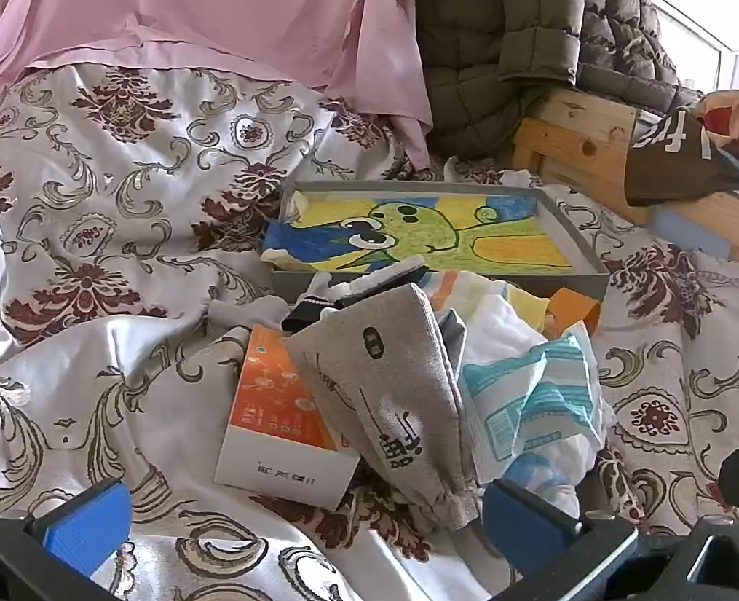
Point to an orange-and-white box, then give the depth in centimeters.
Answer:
[279, 419], 30.5 centimeters

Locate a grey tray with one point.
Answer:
[585,266]

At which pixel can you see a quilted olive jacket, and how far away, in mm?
[534, 11], 808 mm

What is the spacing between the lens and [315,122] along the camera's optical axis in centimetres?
80.2

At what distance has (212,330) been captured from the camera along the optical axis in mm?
439

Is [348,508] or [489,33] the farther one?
[489,33]

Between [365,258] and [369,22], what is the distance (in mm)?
538

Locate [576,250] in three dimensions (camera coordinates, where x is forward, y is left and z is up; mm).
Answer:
(630, -252, 63)

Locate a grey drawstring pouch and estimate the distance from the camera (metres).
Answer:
[389, 390], 0.264 metres

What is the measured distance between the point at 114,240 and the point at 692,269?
0.632 metres

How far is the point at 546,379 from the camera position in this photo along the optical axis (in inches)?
11.81

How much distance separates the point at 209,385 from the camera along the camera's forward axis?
37.2cm

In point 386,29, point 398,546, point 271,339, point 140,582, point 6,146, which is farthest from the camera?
point 386,29

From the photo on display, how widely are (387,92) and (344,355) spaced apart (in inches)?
30.40

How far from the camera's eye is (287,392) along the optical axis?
1.093ft

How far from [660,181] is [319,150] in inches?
19.44

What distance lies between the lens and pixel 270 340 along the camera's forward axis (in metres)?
0.386

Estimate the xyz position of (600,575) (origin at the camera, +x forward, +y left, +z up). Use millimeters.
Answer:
(73, -38, -42)

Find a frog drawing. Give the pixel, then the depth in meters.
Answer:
(418, 229), 0.694 meters

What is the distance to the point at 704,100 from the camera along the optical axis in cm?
63.3

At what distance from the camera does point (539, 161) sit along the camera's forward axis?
0.920 m
